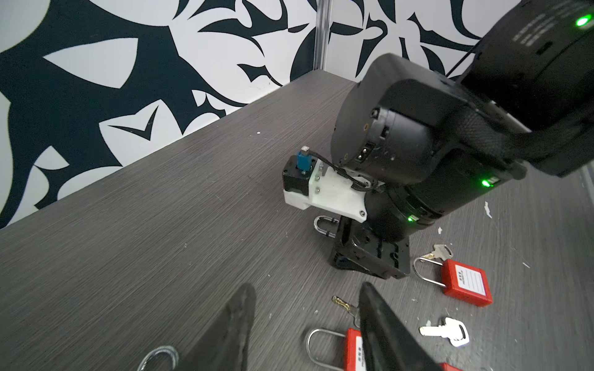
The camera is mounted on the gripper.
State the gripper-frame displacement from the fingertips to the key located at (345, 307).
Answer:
Go 5.1 cm right, 15.6 cm down and 9.6 cm forward.
